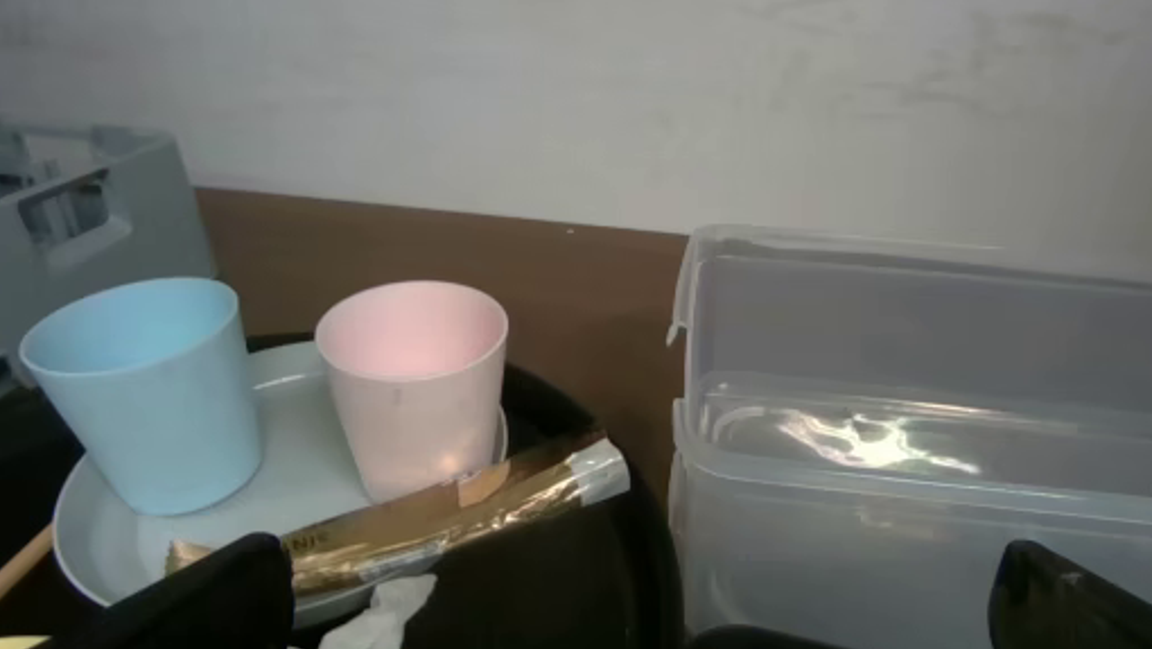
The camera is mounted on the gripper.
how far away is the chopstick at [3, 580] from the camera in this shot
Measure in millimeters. 284 millimeters.
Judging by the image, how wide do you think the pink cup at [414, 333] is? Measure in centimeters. 6.8 centimeters.
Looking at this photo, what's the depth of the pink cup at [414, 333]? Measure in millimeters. 333 millimeters.
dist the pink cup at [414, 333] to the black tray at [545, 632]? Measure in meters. 0.141 meters.
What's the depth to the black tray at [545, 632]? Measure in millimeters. 277 millimeters.
